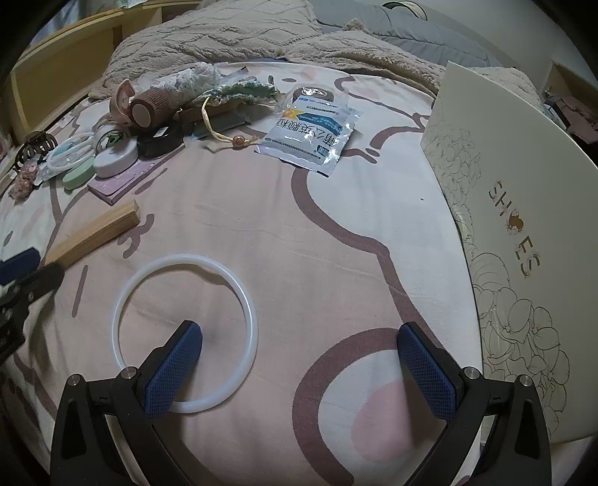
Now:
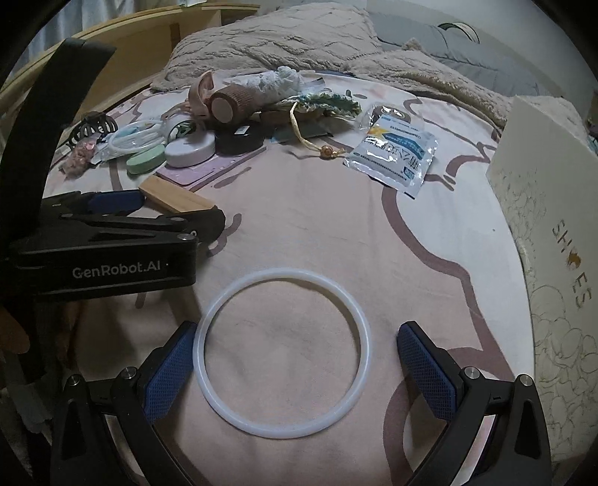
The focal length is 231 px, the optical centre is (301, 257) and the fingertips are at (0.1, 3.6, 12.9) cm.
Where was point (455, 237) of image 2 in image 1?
[374, 211]
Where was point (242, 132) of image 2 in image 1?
[160, 134]
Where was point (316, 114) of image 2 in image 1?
[231, 105]
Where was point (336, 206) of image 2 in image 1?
[240, 195]
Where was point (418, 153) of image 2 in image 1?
[335, 129]
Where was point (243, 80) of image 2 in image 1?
[162, 81]
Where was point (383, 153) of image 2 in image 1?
[296, 135]
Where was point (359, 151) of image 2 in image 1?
[271, 136]
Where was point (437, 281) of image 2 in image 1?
[350, 258]
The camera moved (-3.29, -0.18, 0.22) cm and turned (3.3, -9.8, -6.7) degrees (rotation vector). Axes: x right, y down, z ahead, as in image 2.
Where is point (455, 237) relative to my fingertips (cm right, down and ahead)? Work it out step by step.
Match in image 1: (374, 211)
Lens distortion: too large to triangulate
Depth by eye ≈ 13.6 cm
Right of the camera ≈ 10.8 cm
Down from the camera ≈ -1.4 cm
From the fingertips = (right, down, depth) - fingertips = (10.8, -1.4, 13.6) - (0.1, 3.6, 12.9) = (10.7, -5.0, 0.7) cm
Between the fingers? no
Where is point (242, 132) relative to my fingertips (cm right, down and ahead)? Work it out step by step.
Match in image 1: (160, 134)
Lens distortion: too large to triangulate
Depth by eye ≈ 18.8 cm
Right of the camera ≈ -5.5 cm
Down from the camera ≈ -11.7 cm
From the fingertips = (right, down, depth) - fingertips = (-5.5, -11.7, 18.8) - (0.1, 3.6, 12.9) = (-5.6, -15.3, 5.9) cm
Between the fingers? no
